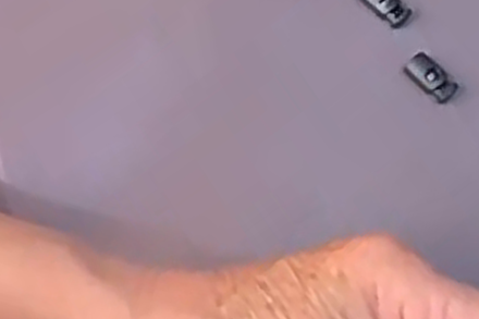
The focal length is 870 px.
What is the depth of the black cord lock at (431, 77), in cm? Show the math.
Edge pixels: (410, 57), (452, 99)
Real span ≈ 2.2 cm
Span in the image = sqrt((452 - 410)^2 + (99 - 57)^2) = 59 px
Distance from the camera = focal length * real span / span in the image = 870 * 2.2 / 59 = 32.4 cm
